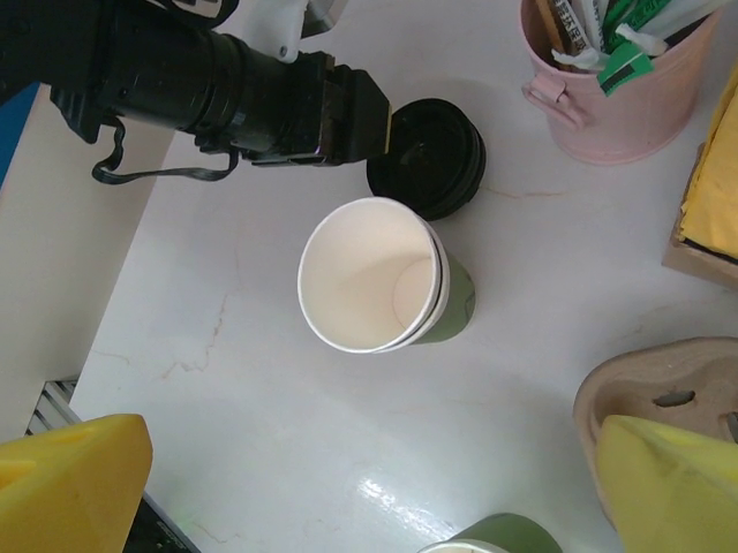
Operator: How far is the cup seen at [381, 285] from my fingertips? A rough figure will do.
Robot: ~10 inches
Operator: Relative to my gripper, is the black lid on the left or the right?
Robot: Right
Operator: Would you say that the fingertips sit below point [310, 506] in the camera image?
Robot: No
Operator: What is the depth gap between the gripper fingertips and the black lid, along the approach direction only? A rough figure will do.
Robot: ~11 inches
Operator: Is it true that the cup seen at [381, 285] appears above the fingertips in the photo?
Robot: Yes
